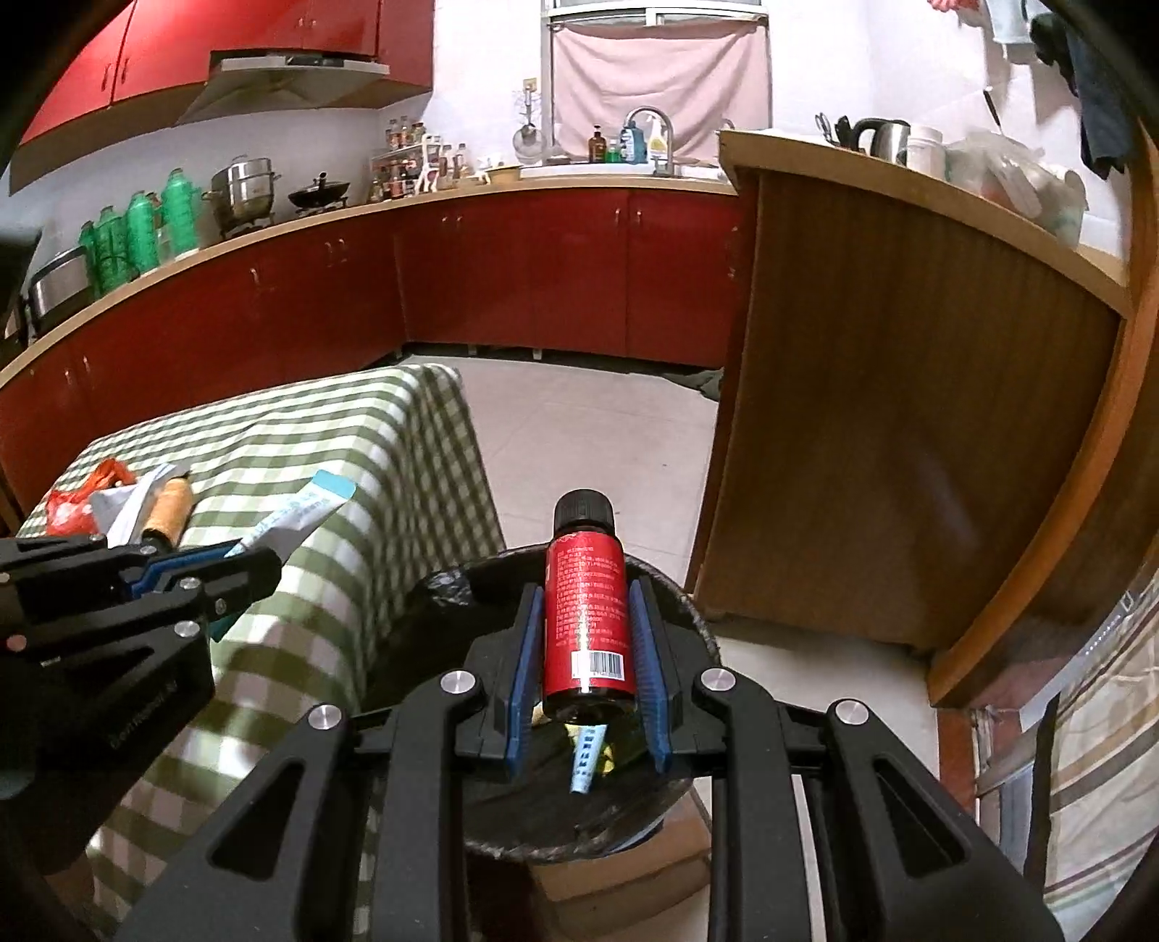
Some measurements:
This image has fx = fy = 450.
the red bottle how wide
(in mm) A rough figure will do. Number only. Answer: 21
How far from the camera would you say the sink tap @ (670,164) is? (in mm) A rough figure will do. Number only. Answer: 1550
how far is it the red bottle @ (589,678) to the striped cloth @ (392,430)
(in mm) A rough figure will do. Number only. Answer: 248
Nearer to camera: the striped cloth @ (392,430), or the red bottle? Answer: red bottle
